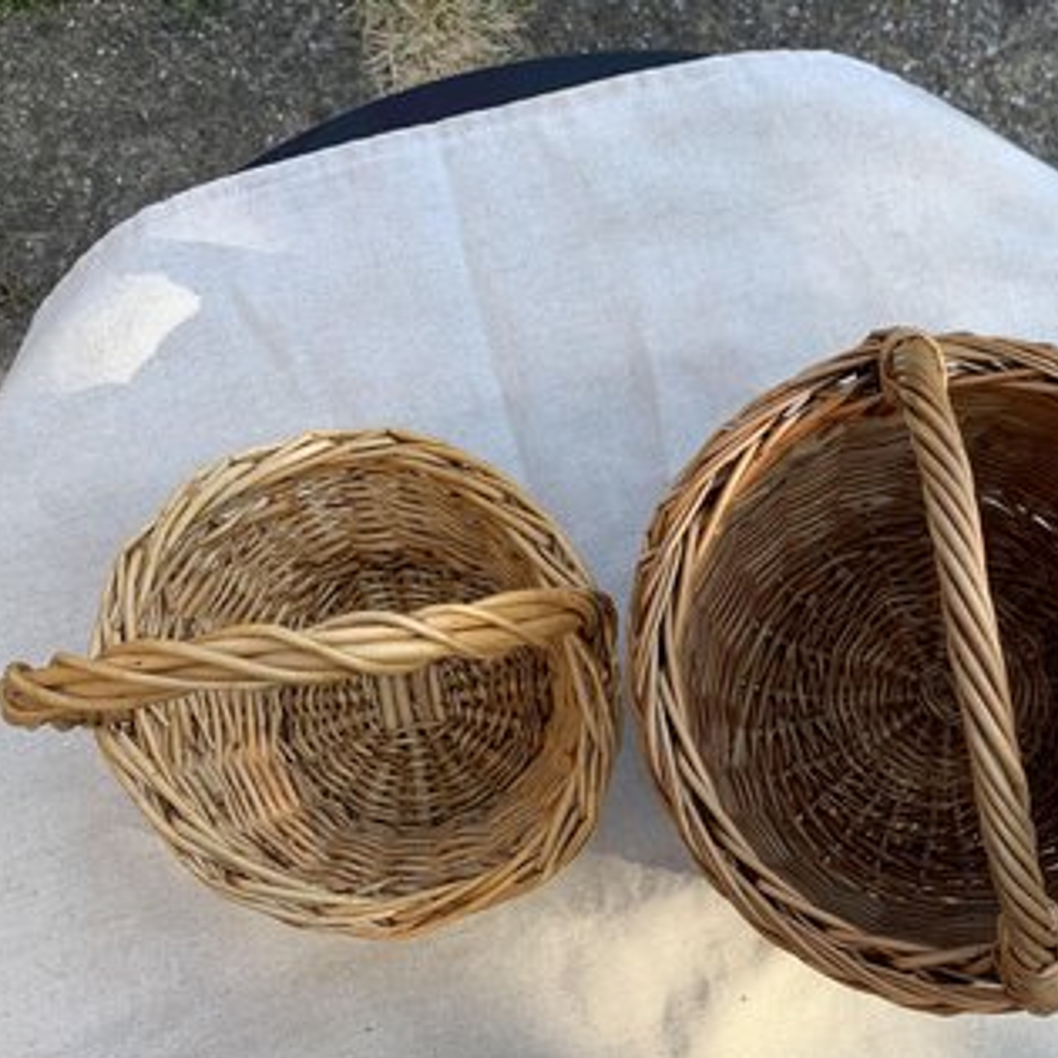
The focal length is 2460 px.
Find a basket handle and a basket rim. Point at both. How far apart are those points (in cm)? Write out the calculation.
Basket handle: at (982, 680), depth ~ 94.1 cm
Basket rim: at (696, 549), depth ~ 100.9 cm
Difference across the image ~ 12.3 cm
Depth difference = 100.9 - 94.1 = 6.8 cm
Distance = sqrt(difference across the image**2 + depth difference**2) = sqrt(12.3**2 + 6.8**2) = 14.1 cm
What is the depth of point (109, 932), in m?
1.160
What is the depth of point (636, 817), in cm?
117.4
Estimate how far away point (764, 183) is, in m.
1.217
